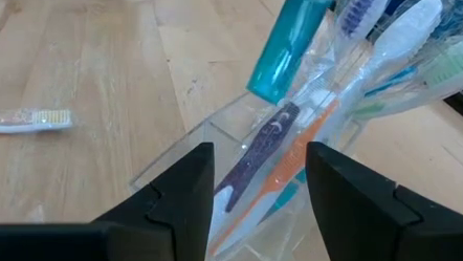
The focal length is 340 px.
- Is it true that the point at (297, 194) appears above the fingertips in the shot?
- no
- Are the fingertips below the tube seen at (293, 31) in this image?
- yes
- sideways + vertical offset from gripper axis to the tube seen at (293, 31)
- 2.6 centimeters to the right / 2.3 centimeters up
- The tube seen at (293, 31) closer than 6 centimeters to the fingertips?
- no
